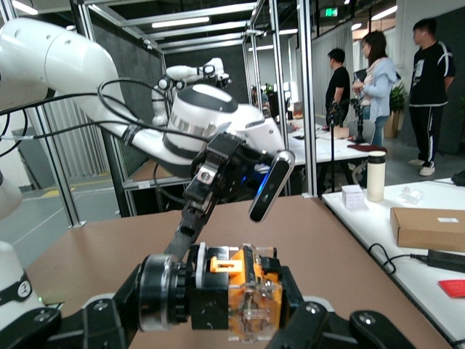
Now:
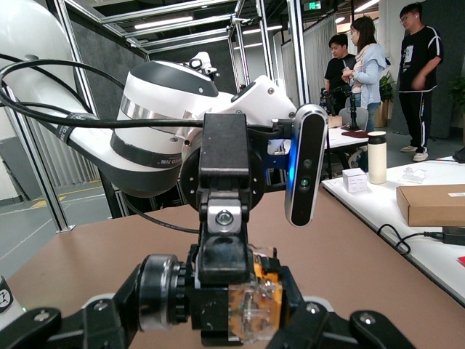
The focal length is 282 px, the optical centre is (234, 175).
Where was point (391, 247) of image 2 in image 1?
[378, 266]
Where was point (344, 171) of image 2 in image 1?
[343, 188]
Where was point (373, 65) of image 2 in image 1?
[383, 80]
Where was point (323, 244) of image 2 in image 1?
[316, 258]
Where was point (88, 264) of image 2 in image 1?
[98, 260]
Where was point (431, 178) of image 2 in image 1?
[427, 200]
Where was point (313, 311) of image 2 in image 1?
on the gripper
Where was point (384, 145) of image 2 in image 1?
[383, 164]
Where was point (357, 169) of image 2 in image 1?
[356, 187]
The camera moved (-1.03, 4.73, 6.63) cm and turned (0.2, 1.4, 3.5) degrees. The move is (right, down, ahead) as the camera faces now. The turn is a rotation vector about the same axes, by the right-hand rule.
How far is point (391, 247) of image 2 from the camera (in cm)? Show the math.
Same point in image 1: (378, 266)
Lens distortion: small
With the camera's turn undone = (378, 266) rotated by (-0.2, -1.4, -3.5) degrees = (375, 257)
Disparity in x = 375 − 391 = -16 px
Pixels from centre = 375 − 234 = 141 px
Depth = (focal length × move right − pixels from centre × move ahead) ÷ disparity = (282 × (-1.03) − 141 × 6.63) ÷ (-16) = (-290.46 − 934.83) ÷ (-16) = -1225.29 ÷ (-16) = 76.6 cm
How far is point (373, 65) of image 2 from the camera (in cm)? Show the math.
Same point in image 1: (383, 80)
Lens distortion: small
With the camera's turn undone = (383, 80) rotated by (-0.2, -1.4, -3.5) degrees = (368, 74)
Disparity in y = 74 − 65 = 9 px, too small to triangulate
Estimated depth ≈ 253.8 cm
